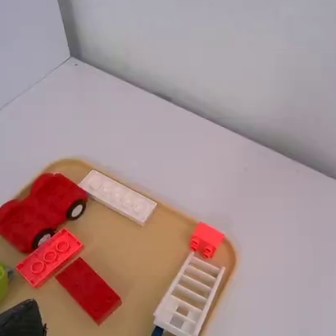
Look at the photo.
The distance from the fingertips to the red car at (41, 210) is 31 centimeters.
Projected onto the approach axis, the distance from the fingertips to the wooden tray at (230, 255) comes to 24 centimeters.
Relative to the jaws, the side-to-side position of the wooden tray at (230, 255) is 4 centimeters right.
